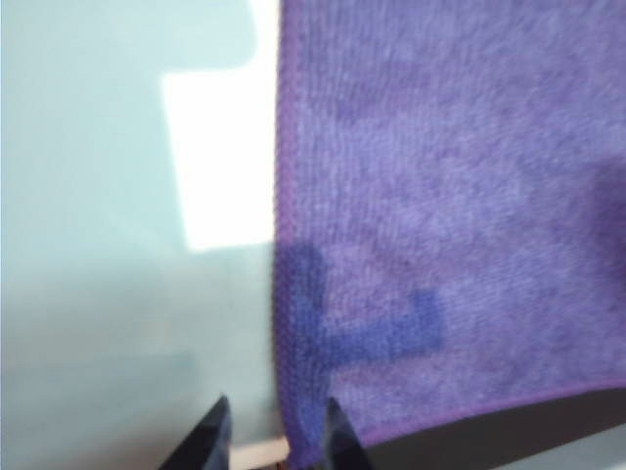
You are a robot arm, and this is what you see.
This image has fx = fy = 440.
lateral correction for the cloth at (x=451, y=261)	right
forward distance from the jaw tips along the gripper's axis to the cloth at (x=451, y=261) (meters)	0.050
